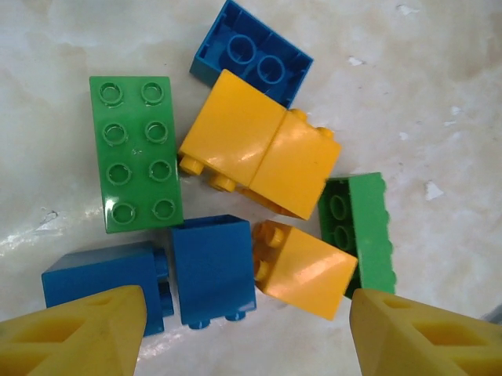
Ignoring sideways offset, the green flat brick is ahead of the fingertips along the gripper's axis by 5 cm.
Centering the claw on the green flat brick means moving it 5 cm to the left and 3 cm up.
